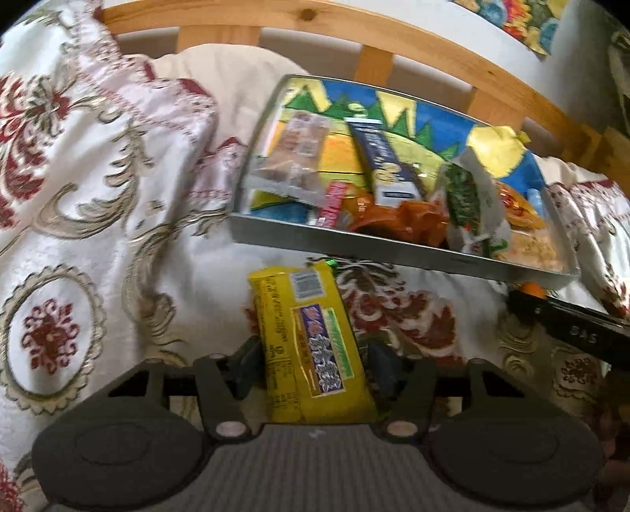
camera-to-point at column 327, row 158 distance - 28cm
yellow snack packet in view - Yes
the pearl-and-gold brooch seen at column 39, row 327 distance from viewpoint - Not in this picture
